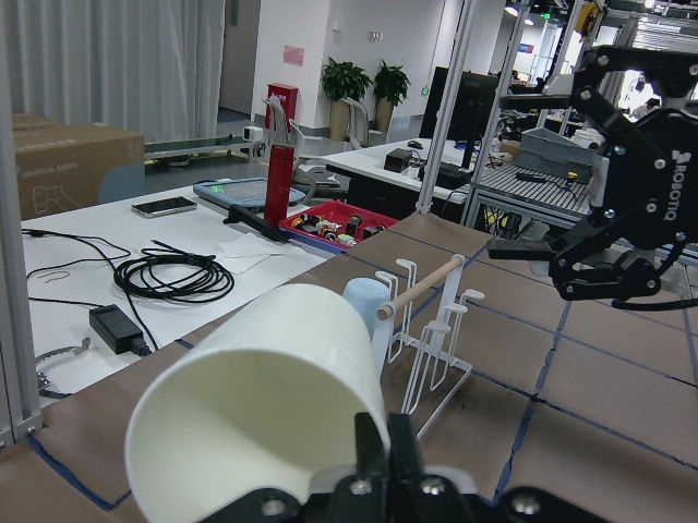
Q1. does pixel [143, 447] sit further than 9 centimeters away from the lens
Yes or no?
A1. yes

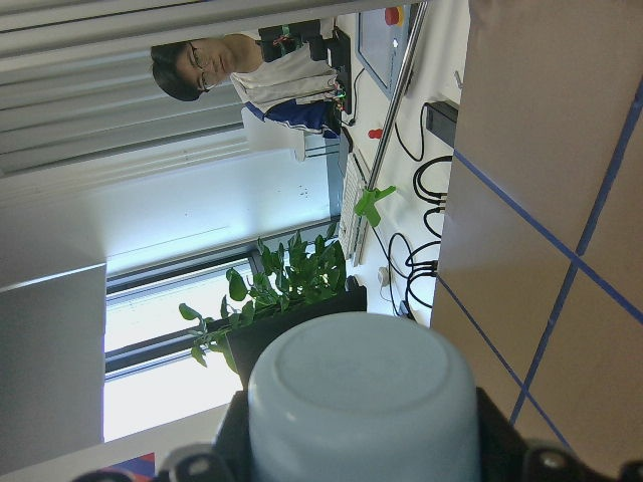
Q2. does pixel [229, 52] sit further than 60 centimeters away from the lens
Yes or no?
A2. yes

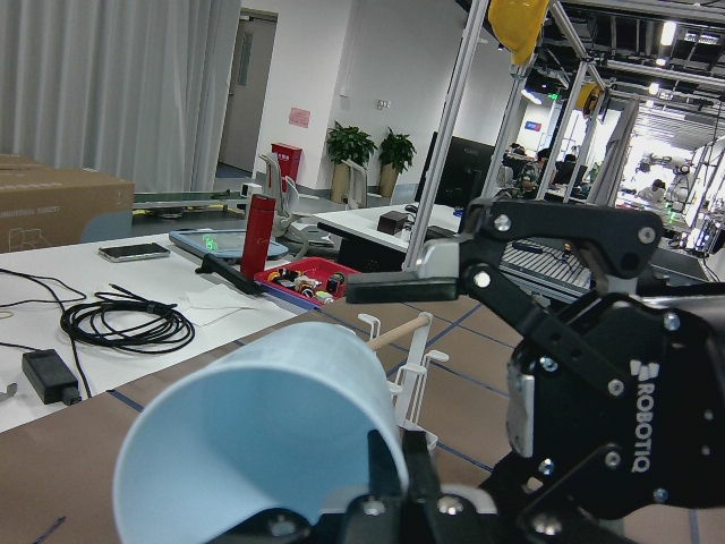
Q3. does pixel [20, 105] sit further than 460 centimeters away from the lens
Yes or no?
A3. no

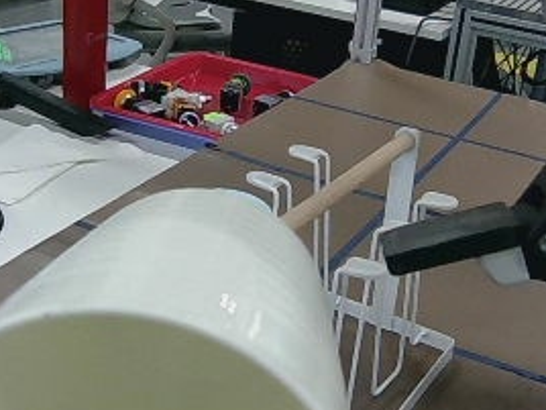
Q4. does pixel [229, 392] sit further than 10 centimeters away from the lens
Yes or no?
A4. yes

